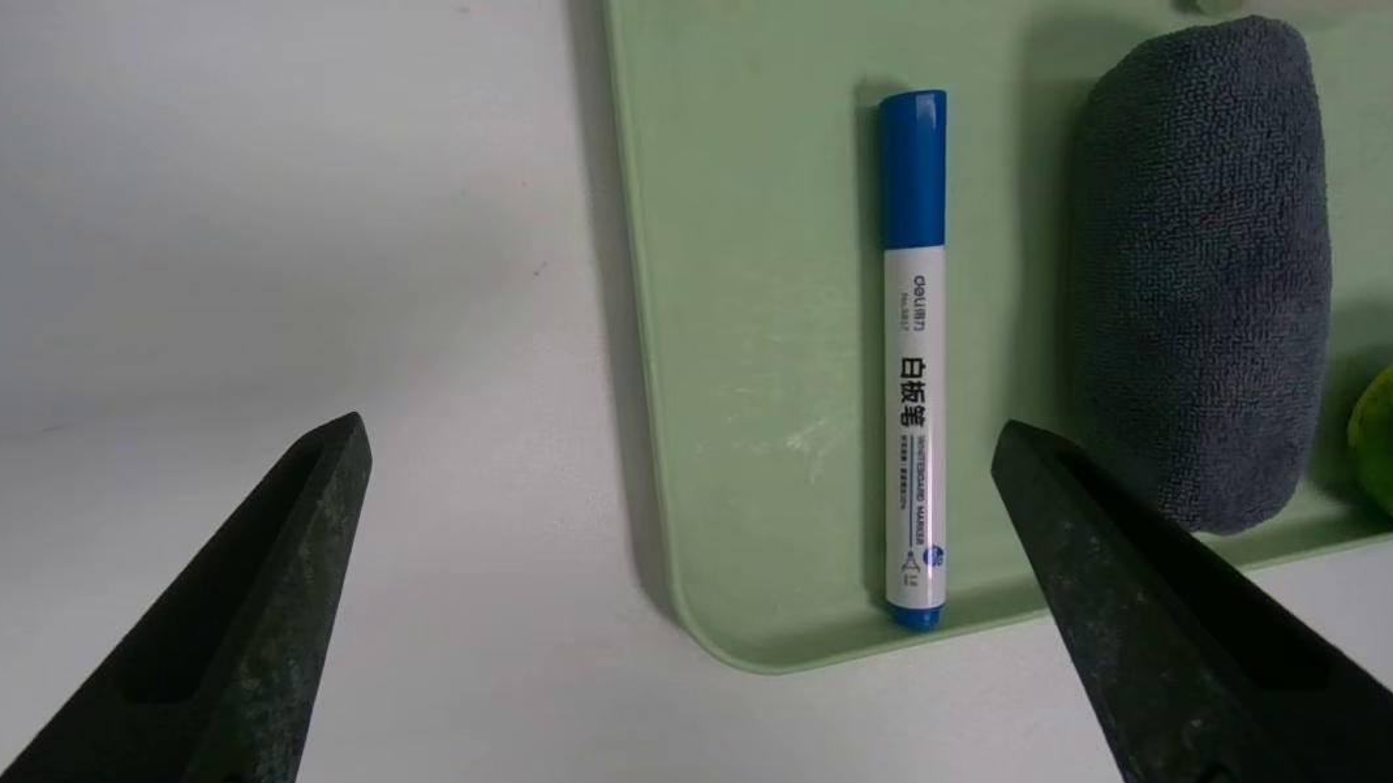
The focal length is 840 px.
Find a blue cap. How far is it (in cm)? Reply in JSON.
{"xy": [908, 112], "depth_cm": 20.7}
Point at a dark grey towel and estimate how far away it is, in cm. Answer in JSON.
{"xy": [1198, 249], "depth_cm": 20.3}
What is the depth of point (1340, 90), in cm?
24.7
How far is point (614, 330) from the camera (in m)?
0.219
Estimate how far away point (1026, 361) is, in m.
0.244
